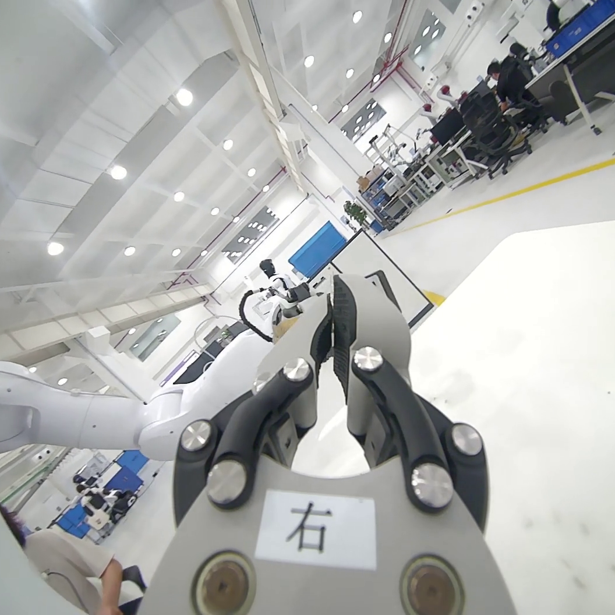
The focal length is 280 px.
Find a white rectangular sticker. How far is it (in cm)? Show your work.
Pixel: (303, 528)
Endpoints: (260, 524), (376, 535)
Size in pixels = sqrt((376 - 260)^2 + (535 - 524)^2) = 117 px
Real size ≈ 2.5 cm
Depth = focal length * real size / size in pixels = 280 * 2.5 / 117 = 6.0 cm
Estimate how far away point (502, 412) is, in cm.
28.8
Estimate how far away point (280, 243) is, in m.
6.42
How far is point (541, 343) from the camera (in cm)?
31.1
